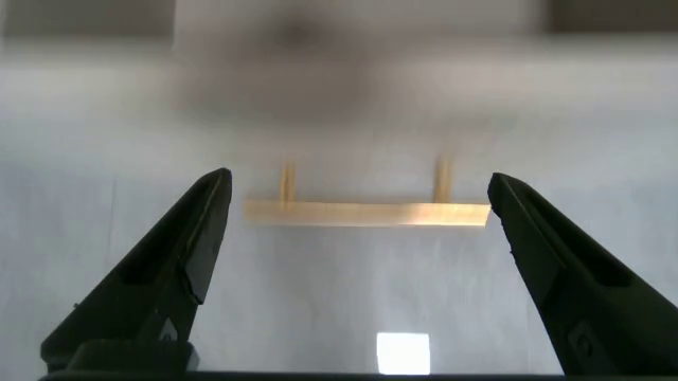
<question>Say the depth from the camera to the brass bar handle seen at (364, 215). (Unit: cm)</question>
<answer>That's 29.4 cm.</answer>
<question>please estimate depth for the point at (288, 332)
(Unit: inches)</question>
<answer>Its depth is about 11.2 in.</answer>
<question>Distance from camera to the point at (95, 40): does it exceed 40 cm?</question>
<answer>no</answer>
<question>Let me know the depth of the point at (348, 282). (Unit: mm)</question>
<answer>289 mm.</answer>
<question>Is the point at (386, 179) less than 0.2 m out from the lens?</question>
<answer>no</answer>
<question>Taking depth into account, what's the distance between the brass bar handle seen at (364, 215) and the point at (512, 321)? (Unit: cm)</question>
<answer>Looks like 14.7 cm.</answer>
